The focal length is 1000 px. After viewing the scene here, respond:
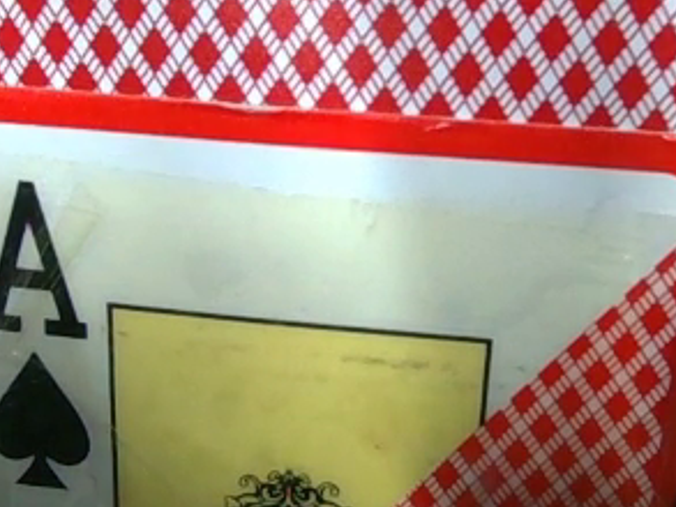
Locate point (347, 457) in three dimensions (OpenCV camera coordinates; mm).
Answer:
(1, 16, 83)

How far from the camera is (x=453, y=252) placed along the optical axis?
7.6 centimetres

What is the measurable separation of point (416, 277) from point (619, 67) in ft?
0.071

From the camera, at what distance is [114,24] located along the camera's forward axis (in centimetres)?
7.4

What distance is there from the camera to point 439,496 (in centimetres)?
8.3

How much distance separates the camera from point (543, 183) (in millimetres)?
73

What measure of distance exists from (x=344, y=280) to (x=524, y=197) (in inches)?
0.60

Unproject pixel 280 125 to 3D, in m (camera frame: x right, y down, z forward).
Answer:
(-0.004, -0.010, 0.074)

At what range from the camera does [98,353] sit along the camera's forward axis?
0.272 feet

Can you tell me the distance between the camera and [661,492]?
81 mm

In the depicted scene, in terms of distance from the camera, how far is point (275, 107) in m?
0.074

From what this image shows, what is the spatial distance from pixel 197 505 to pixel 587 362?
35mm

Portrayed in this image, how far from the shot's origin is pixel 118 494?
0.087 m

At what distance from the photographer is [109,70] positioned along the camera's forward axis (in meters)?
0.075

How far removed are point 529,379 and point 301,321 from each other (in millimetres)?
18

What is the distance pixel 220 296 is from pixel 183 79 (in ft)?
0.057

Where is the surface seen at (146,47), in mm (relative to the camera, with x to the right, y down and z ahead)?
(-14, -15, 74)
